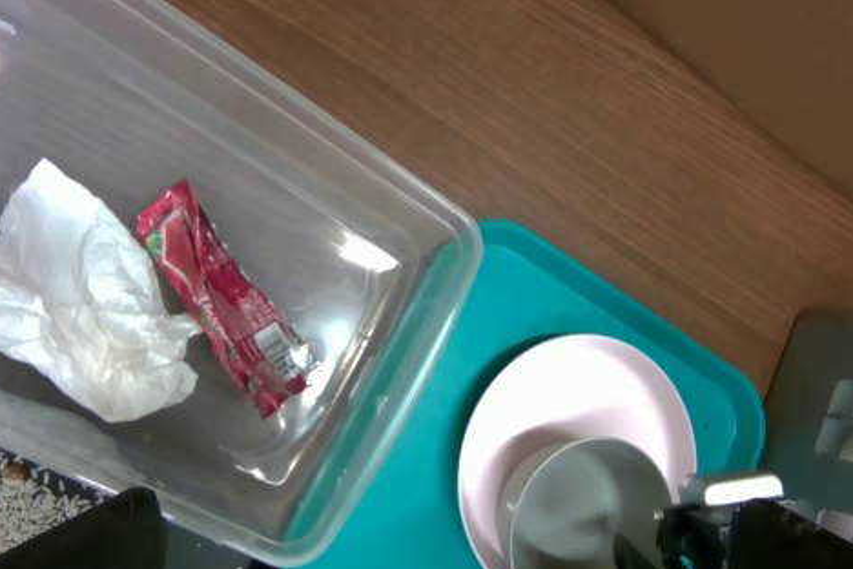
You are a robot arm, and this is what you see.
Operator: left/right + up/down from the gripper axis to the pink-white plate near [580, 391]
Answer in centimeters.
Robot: right by 9.1cm and down by 16.3cm
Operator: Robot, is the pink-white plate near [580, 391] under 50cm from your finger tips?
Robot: yes
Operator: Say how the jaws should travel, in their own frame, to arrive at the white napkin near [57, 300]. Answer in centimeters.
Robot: left by 19.1cm, down by 4.8cm and forward by 18.7cm
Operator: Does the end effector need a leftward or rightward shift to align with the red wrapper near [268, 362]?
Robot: left
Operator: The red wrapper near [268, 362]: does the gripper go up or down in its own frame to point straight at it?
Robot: down
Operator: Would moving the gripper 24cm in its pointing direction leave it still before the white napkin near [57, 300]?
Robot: no
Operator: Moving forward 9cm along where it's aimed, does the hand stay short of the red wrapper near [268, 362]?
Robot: yes
